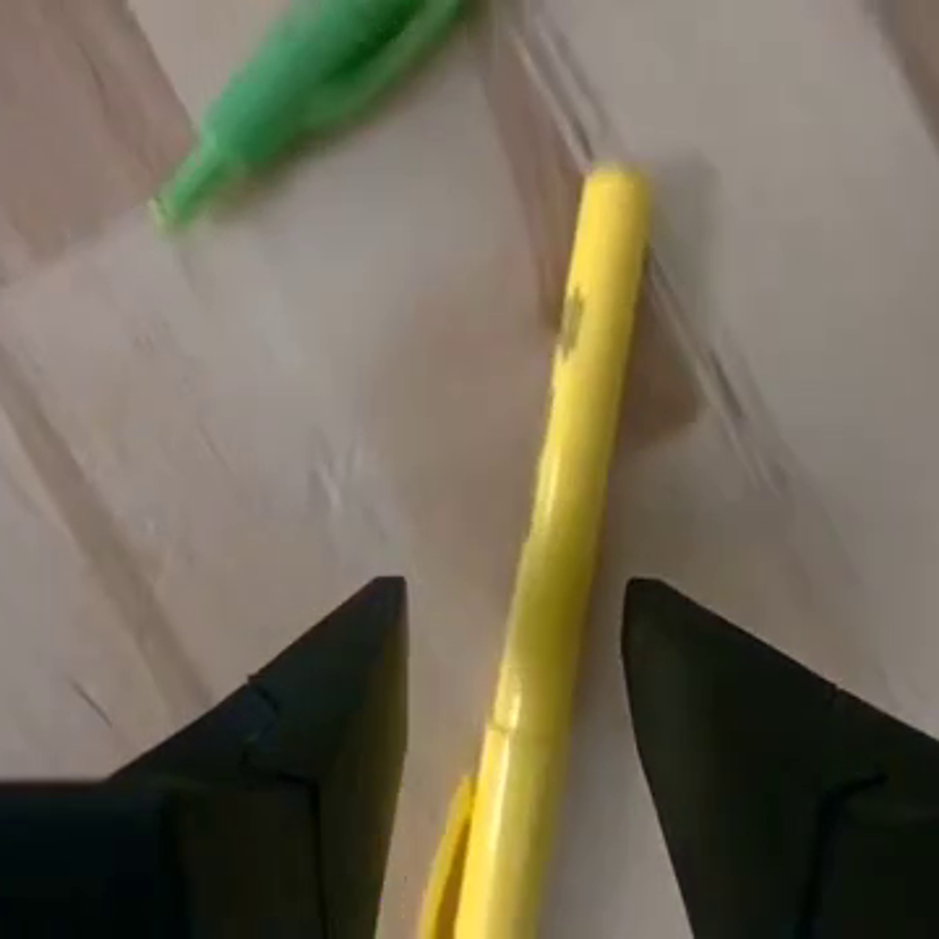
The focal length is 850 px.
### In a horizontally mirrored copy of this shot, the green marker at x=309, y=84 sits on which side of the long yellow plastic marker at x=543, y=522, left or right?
right

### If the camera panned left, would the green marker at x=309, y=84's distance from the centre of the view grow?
no

